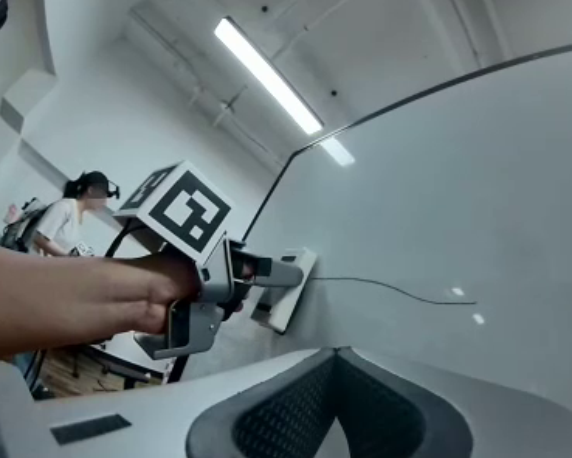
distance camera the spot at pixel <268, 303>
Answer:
30.3 cm
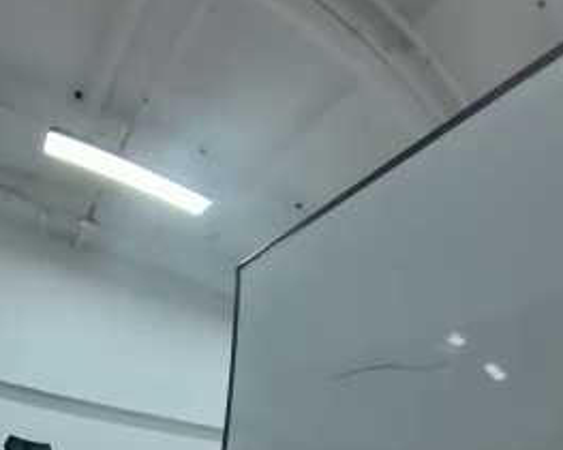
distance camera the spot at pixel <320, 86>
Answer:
282.5 cm
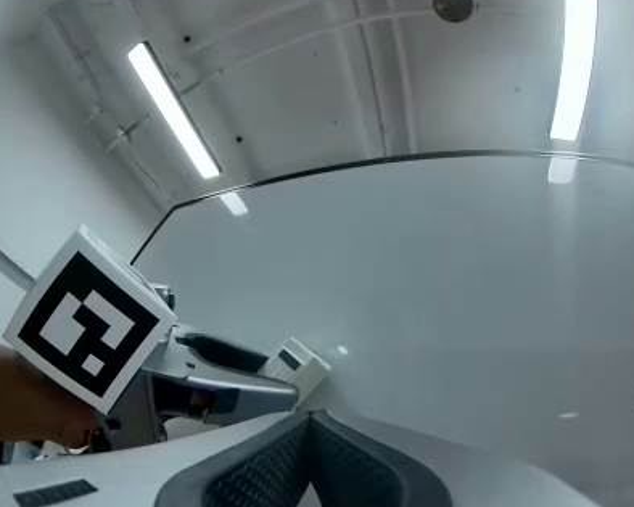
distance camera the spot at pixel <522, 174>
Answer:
33.7 cm
